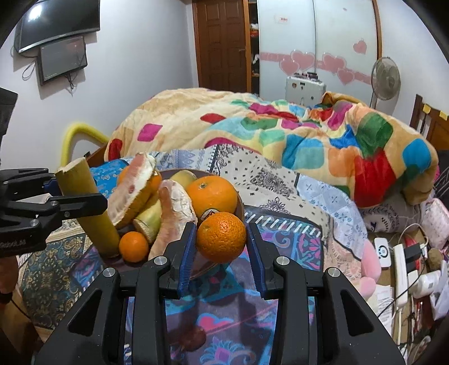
If a sideways scanning beam hits the peeled pomelo wedge @ <130, 195> after the orange @ <222, 235>, is it travelling toward the right or left? left
Which way, left or right, would the peeled pomelo wedge @ <130, 195> travel in the picture if someone kicked it straight at the orange @ <222, 235>? right
